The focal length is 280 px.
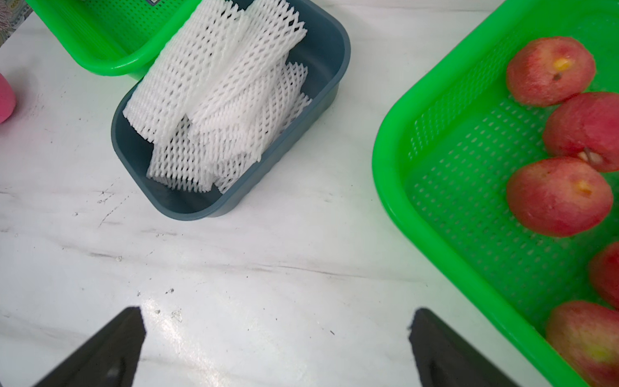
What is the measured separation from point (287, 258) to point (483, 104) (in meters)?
0.247

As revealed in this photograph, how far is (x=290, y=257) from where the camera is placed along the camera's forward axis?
28.9 cm

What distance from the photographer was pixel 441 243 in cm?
19.0

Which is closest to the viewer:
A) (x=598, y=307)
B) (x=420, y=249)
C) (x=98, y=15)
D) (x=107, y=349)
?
(x=107, y=349)

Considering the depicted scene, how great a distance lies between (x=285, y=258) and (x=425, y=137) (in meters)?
0.174

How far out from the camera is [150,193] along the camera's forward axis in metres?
0.243

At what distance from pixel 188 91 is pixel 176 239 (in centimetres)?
15.5

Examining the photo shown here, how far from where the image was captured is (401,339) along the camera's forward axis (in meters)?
0.269

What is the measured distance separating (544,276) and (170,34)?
15.47 inches

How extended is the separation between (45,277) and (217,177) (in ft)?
0.809

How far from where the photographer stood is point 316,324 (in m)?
0.275

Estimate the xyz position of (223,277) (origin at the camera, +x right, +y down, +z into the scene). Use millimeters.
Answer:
(-93, 82, 288)

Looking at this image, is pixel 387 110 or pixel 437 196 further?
pixel 387 110

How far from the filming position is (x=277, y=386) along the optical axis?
26.5 cm

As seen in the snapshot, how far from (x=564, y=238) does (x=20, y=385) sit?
1.821 ft

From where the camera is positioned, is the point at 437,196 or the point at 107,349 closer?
the point at 107,349

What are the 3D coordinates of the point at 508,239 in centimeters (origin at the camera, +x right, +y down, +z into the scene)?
(17.6, 3.7, 27.6)

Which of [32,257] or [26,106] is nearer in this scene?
[32,257]

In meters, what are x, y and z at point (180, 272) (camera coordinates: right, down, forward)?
(-0.142, 0.079, 0.292)

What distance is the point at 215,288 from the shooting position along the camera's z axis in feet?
0.940

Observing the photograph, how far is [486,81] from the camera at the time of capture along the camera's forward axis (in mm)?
277

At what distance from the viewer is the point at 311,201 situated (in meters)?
0.299

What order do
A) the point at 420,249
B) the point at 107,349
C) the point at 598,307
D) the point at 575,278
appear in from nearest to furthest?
1. the point at 107,349
2. the point at 420,249
3. the point at 598,307
4. the point at 575,278
